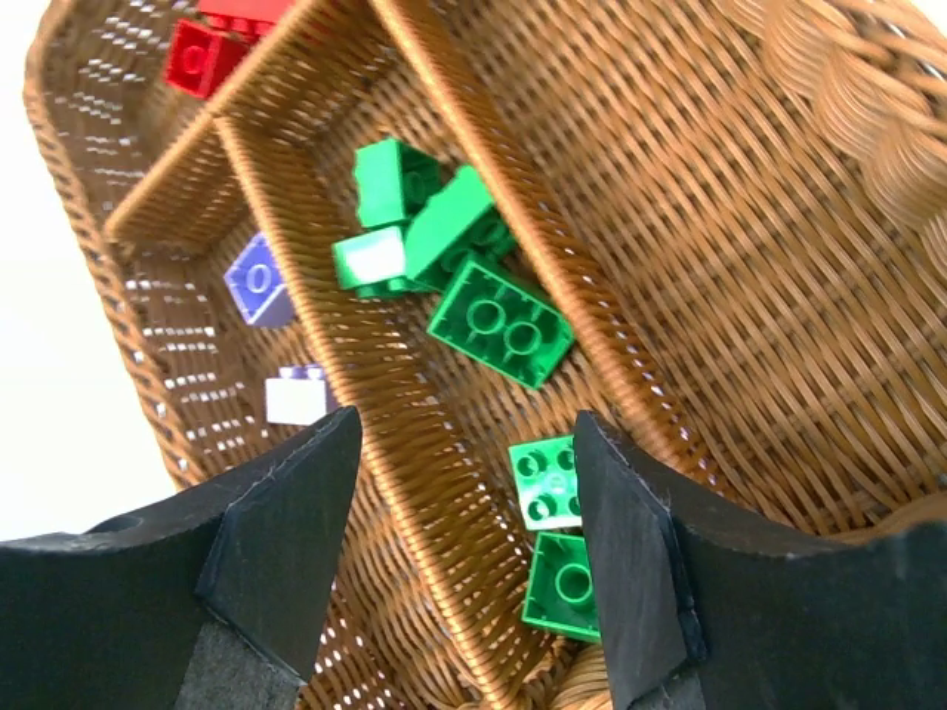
If you convert top-origin pixel y to y-up coordinates using y' = height - y, which has the smaller y', the red lego near x=204, y=55 or the green brick near x=560, y=595?
the green brick
False or true: from the camera, it is false that the red lego near x=204, y=55 is left of the green brick near x=560, y=595?
false
If the picture were reflected across its vertical centre line, is the red lego near x=204, y=55 then to the right or left of the green brick near x=560, y=595?
right
